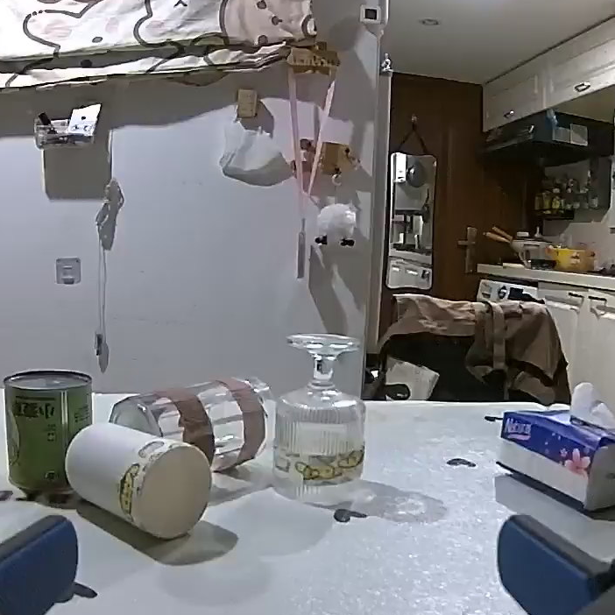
Question: Which horizontal direction in the camera image points from the white cup near (154,480) toward the green can near (47,406): right or left?
Answer: left

Question: Is the green can near (47,406)'s pixel column index in the image lower than the white cup near (154,480)'s?
Answer: yes

